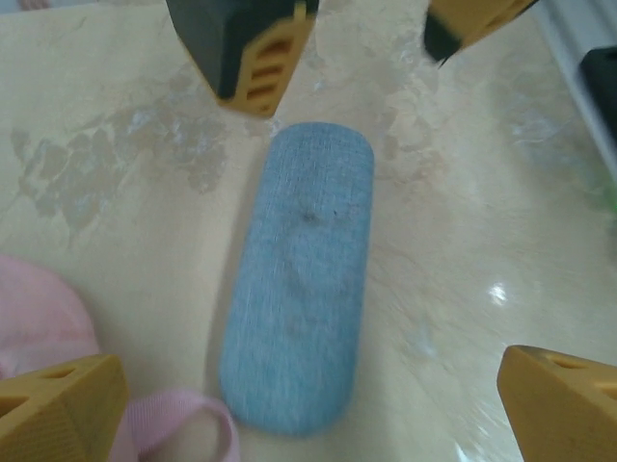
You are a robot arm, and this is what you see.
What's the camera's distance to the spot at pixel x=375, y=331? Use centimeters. About 18.9 centimeters
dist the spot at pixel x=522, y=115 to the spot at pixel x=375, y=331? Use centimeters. About 17.1 centimeters
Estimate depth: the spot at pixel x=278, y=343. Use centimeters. About 15.8 centimeters
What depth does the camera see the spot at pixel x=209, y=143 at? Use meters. About 0.256 meters
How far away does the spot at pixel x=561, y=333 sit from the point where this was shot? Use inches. About 7.1 inches
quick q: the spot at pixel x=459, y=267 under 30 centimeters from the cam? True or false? True
